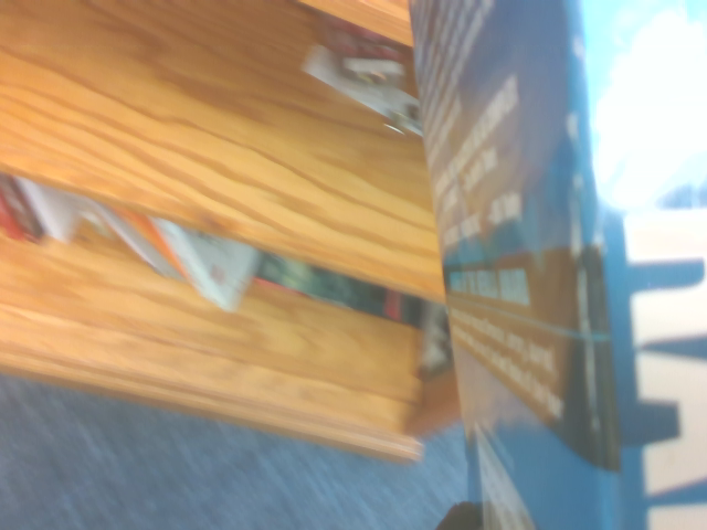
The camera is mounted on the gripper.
**Can you see whether the surface at (6, 52) or the surface at (149, 254) is farther from the camera?**
The surface at (149, 254)

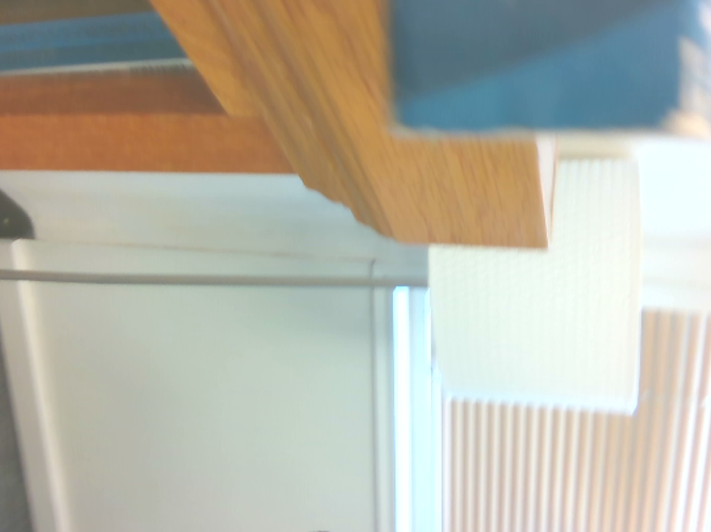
**Can you see whether the surface at (309, 53) or the surface at (92, 260) is farther from the camera?**
The surface at (92, 260)

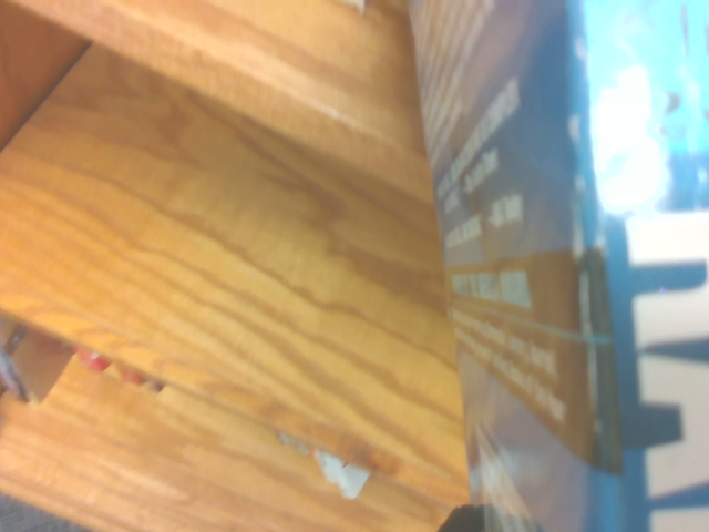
**Can you see whether the surface at (126, 244) or the surface at (68, 515) is farther from the camera?**
The surface at (68, 515)

